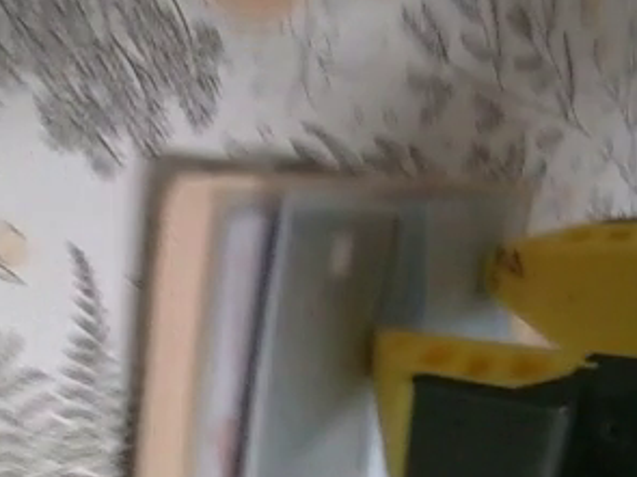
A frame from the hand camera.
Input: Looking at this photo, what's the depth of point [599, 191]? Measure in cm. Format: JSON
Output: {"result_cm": 34.0}
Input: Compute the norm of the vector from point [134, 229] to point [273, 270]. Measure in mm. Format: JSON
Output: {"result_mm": 37}
